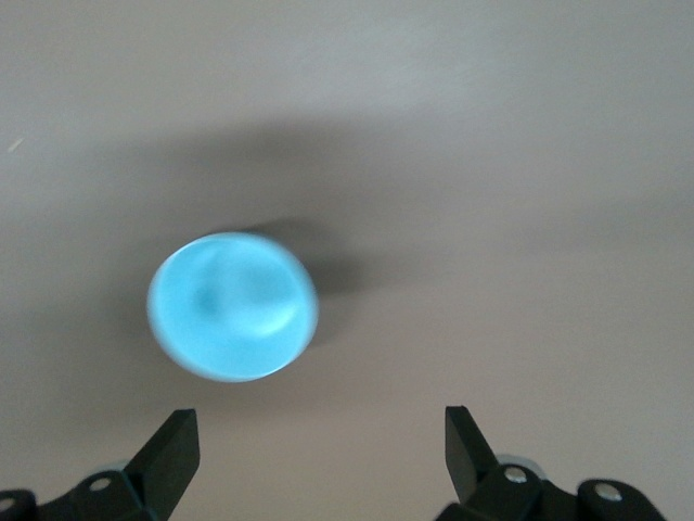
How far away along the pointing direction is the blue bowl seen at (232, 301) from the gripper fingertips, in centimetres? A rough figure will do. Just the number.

20

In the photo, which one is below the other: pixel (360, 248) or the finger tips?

The finger tips

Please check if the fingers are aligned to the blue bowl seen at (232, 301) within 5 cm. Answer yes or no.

No

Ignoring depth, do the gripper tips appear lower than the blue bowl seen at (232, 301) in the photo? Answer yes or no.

Yes

